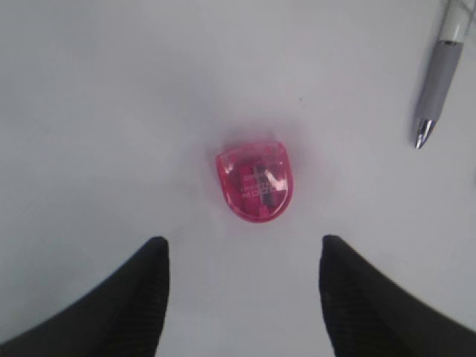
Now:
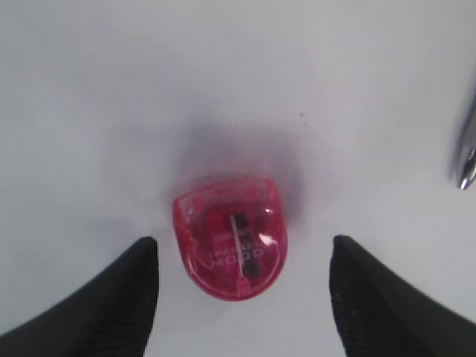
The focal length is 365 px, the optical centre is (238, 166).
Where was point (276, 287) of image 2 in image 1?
[287, 222]
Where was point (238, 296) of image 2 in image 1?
[259, 218]
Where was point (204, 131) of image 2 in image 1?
[235, 111]
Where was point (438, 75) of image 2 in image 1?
[395, 68]
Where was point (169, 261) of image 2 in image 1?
[212, 201]
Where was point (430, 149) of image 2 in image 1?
[393, 120]
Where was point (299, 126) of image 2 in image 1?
[299, 106]
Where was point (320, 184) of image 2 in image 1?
[315, 146]
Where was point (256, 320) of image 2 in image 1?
[273, 247]
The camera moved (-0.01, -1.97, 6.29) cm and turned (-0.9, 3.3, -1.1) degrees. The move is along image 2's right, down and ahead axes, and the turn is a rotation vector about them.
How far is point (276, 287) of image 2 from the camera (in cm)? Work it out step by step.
Match in image 1: (287, 222)
Lens distortion: small
Corrected for the turn = (287, 222) rotated by (0.9, -3.3, 1.1) degrees = (265, 217)
Parallax in y = 217 - 287 = -70 px
Pixels from centre = 217 - 166 = 51 px
Depth = (focal length × move down - pixels from centre × move ahead) / parallax = (365 × (-1.97) - 51 × 6.29) / (-70) = (-719.05 - 320.79) / (-70) = -1039.84 / (-70) = 14.9 cm
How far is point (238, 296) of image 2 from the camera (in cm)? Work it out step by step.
Match in image 1: (259, 218)
Lens distortion: small
Corrected for the turn = (259, 218) rotated by (0.9, -3.3, 1.1) degrees = (237, 212)
Parallax in y = 212 - 296 = -84 px
Pixels from centre = 212 - 166 = 46 px
Depth = (focal length × move down - pixels from centre × move ahead) / parallax = (365 × (-1.97) - 46 × 6.29) / (-84) = (-719.05 - 289.34) / (-84) = -1008.39 / (-84) = 12.0 cm
